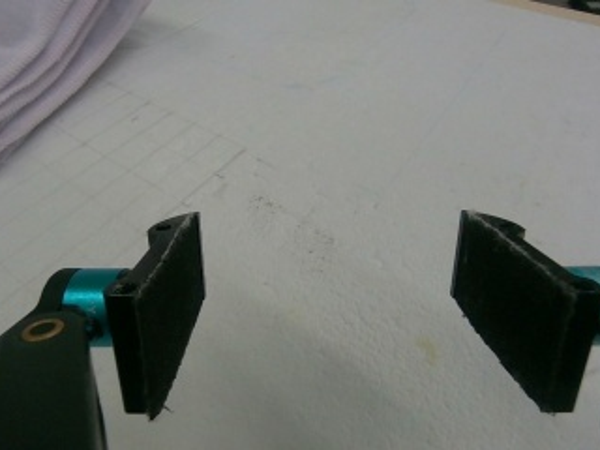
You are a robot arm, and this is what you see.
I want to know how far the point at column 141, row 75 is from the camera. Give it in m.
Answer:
Approximately 0.267 metres.
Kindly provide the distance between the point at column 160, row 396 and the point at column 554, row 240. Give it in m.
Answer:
Approximately 0.174 metres.
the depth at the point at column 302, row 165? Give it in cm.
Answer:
Approximately 21.0 centimetres.
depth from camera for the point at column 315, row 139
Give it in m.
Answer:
Approximately 0.224 metres.
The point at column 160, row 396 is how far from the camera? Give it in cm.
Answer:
Approximately 7.5 centimetres.
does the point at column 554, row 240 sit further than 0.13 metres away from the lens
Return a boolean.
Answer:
True
